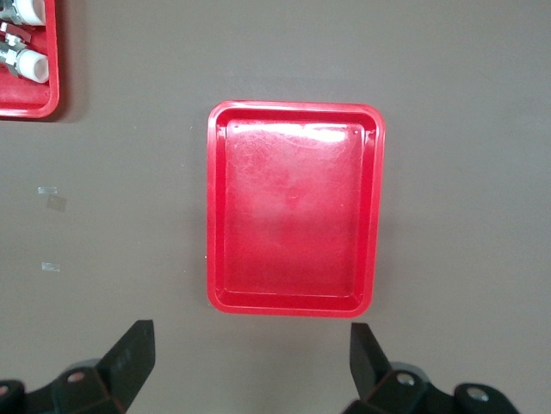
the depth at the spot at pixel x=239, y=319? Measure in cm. 57.1 cm
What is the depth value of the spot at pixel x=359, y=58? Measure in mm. 506 mm
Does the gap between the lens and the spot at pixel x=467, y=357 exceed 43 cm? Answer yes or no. yes
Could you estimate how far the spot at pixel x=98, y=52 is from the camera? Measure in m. 0.512 m
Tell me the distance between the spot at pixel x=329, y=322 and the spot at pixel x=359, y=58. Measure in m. 0.429 m
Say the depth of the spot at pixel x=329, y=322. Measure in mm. 569 mm
